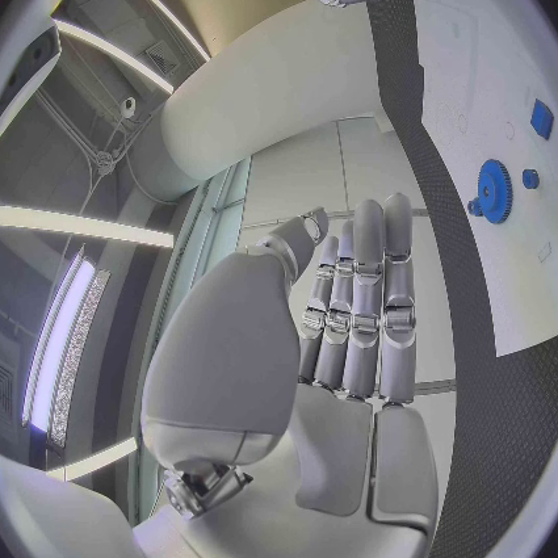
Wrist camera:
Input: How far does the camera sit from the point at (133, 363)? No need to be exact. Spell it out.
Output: One hundred sixteen centimetres
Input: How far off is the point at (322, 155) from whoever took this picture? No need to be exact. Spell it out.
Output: One hundred forty-two centimetres
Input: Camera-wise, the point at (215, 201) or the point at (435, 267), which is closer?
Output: The point at (435, 267)
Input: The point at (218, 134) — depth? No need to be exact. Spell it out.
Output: One hundred eighteen centimetres
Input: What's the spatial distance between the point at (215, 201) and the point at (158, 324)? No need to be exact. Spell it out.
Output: One hundred twenty-two centimetres
